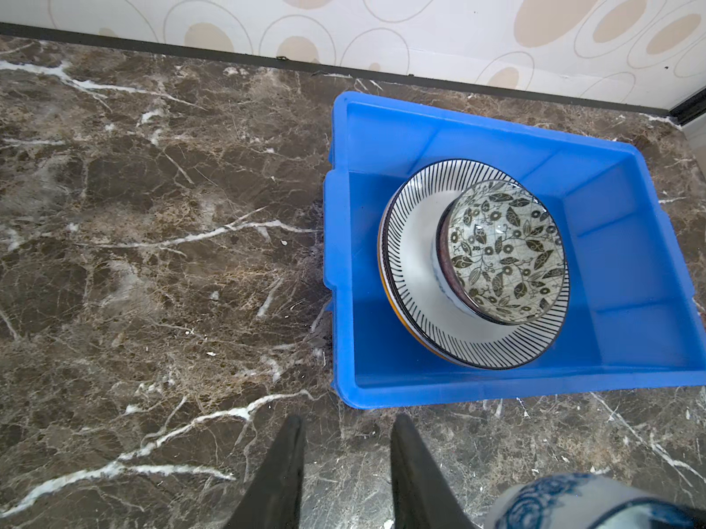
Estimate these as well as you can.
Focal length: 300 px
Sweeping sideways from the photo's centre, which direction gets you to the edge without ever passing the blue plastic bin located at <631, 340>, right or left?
Left

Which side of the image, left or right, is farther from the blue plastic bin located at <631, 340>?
Left

